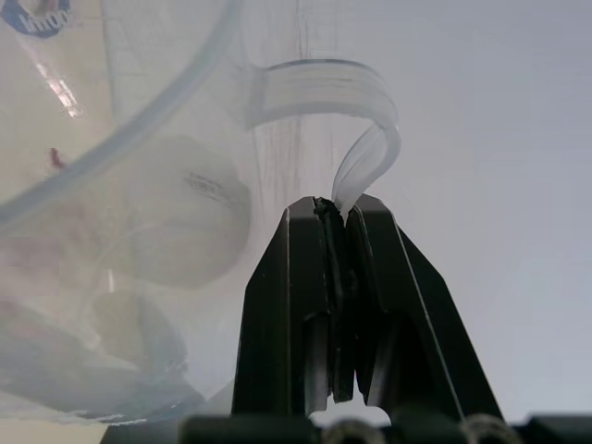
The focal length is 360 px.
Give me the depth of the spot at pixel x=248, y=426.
about 4.5 cm
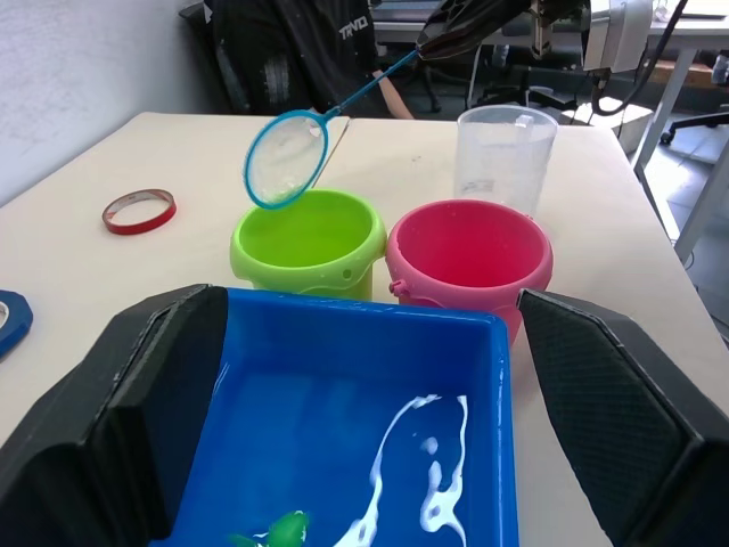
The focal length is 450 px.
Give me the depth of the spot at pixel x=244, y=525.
about 22.2 cm
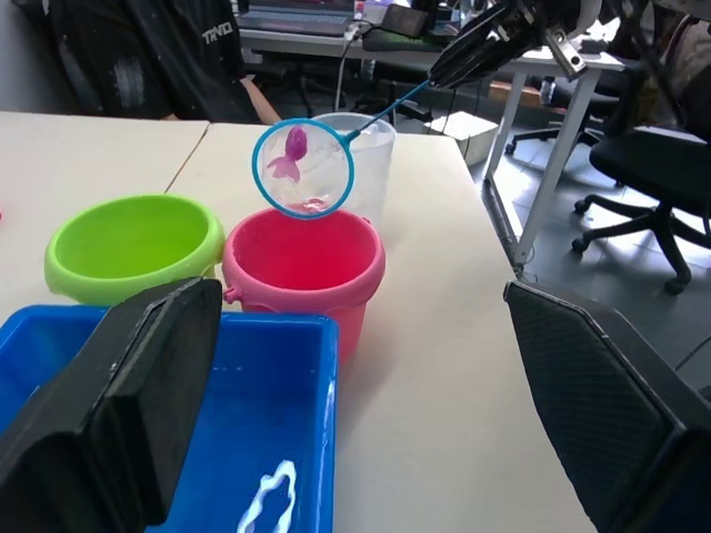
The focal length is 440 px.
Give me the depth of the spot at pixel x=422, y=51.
about 107.2 cm
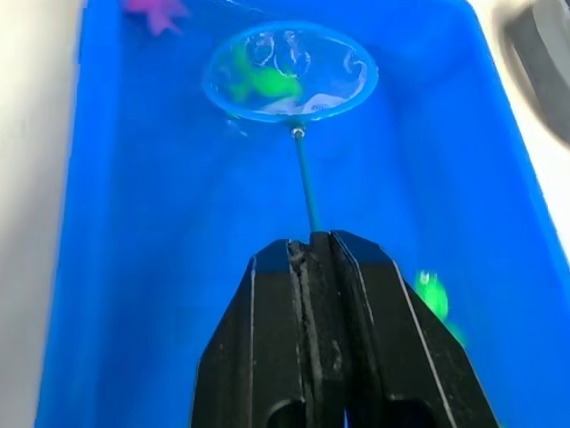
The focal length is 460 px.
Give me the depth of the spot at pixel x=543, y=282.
about 19.3 cm
